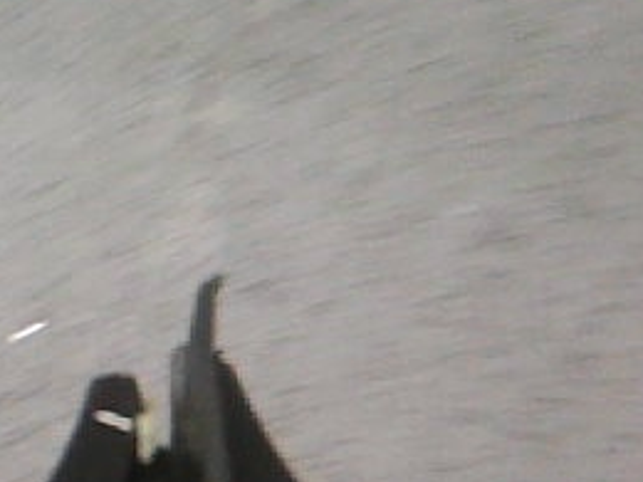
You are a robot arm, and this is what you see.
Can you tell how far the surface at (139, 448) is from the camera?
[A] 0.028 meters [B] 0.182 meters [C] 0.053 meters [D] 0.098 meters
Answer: [D]
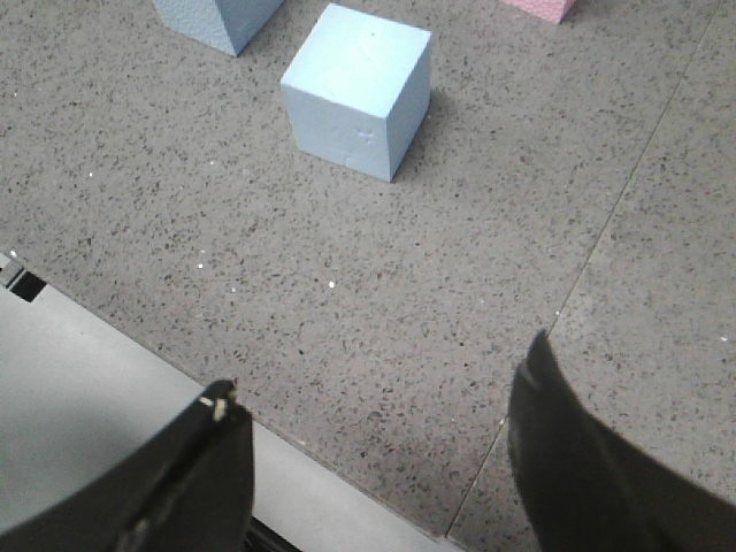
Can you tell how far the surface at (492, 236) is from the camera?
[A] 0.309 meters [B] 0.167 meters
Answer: [A]
